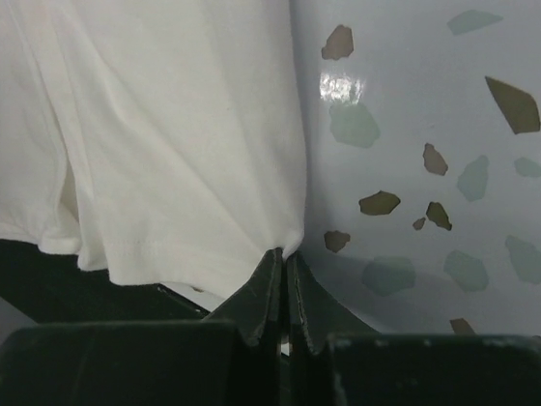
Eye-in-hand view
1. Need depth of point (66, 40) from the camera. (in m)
0.160
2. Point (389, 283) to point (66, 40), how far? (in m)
0.160
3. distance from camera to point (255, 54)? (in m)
0.120
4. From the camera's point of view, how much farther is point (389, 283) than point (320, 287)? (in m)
0.033
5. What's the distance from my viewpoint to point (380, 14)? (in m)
0.102
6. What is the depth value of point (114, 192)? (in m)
0.175
